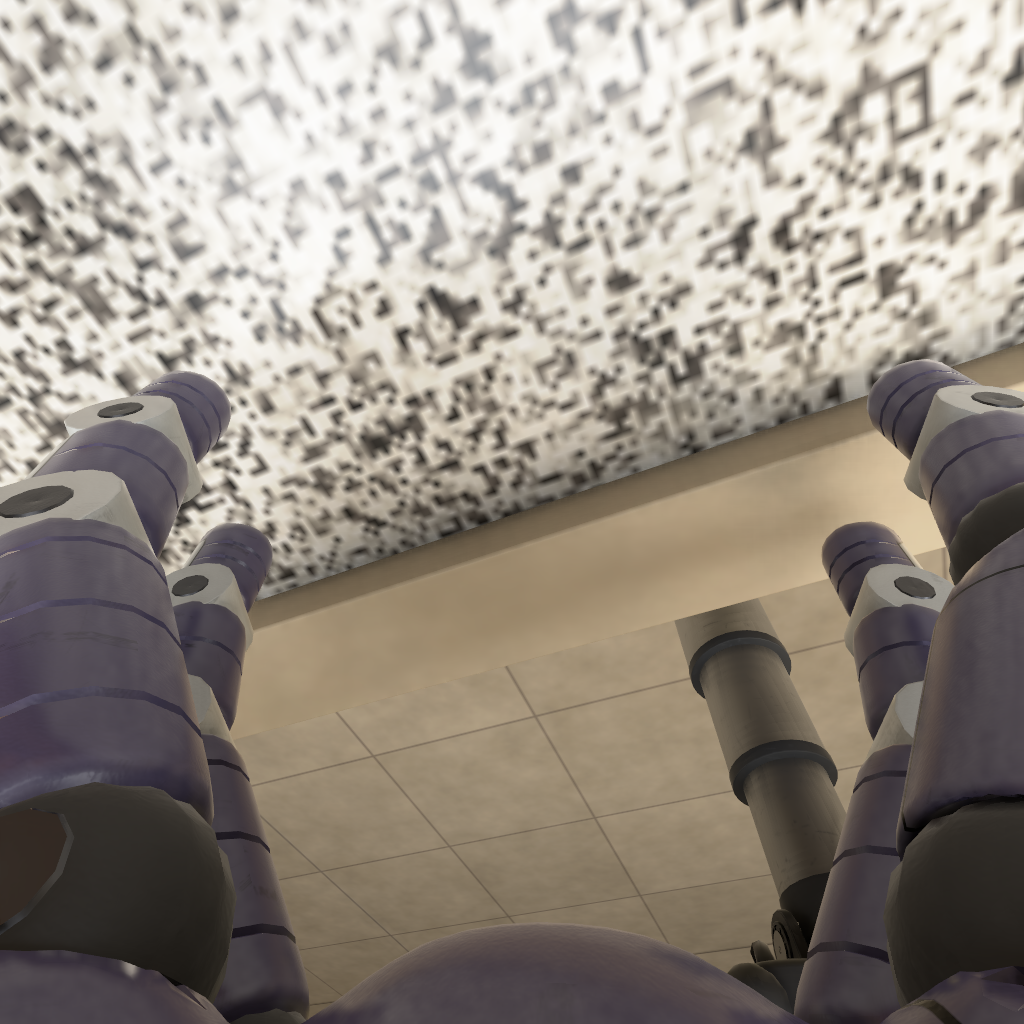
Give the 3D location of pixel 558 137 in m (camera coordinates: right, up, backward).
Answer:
(0.017, 0.134, -0.202)

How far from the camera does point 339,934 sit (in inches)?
105.15

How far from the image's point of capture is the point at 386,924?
102.38 inches

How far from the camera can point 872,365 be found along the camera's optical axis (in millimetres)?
240

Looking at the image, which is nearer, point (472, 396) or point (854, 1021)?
point (854, 1021)

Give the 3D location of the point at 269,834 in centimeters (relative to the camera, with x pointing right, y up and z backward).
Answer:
(-95.9, -127.5, -224.1)

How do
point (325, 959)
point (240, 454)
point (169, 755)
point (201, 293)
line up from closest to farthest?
point (169, 755) < point (201, 293) < point (240, 454) < point (325, 959)

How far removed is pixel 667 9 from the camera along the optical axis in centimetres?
18.3

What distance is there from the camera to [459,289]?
9.08 inches

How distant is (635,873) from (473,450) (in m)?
2.565

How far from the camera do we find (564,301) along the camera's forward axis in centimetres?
23.1

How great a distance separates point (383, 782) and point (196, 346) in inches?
82.43

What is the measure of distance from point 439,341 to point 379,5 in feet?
0.359

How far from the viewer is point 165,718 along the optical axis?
0.229 ft

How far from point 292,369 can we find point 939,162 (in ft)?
0.858

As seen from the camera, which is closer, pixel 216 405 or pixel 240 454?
pixel 216 405

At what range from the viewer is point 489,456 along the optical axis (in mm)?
269

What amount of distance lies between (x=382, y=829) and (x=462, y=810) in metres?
0.349

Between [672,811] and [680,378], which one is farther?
[672,811]

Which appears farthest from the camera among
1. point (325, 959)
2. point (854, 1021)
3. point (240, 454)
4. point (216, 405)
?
point (325, 959)

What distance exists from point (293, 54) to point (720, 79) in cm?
14.5

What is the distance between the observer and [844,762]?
6.167ft

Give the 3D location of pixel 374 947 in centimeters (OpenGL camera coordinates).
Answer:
(-66.2, -209.7, -272.9)
